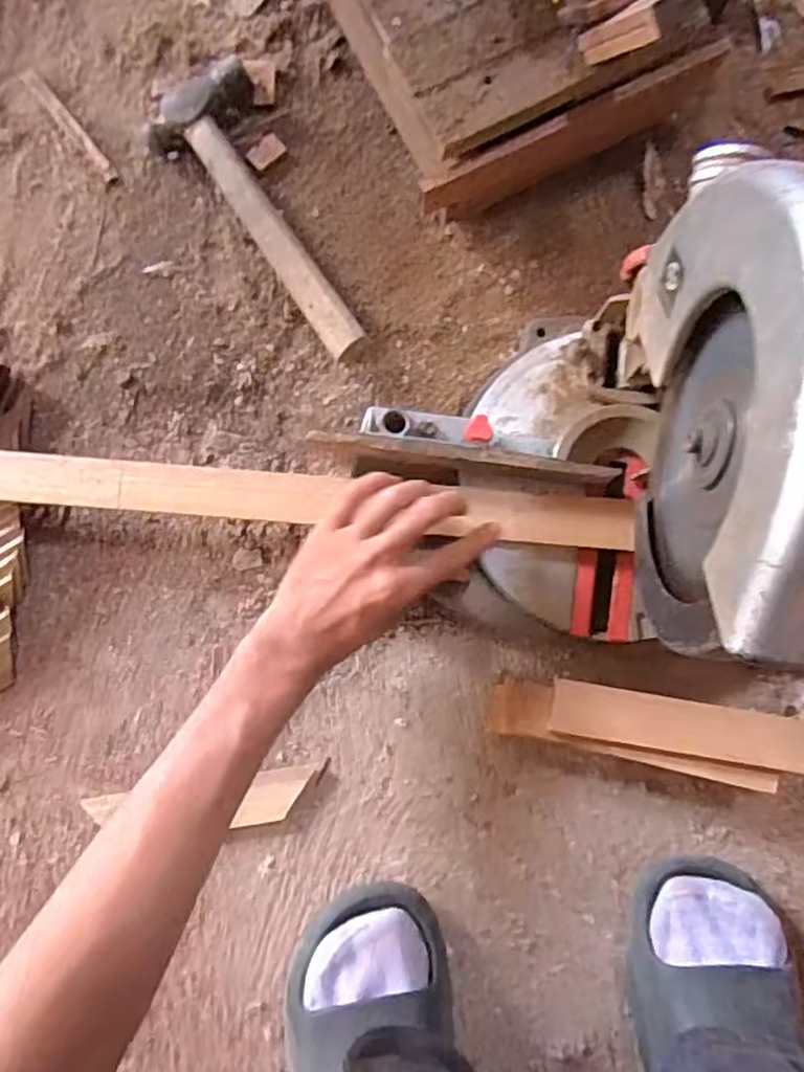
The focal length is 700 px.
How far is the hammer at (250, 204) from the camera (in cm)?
54.7
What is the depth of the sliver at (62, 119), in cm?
57.3
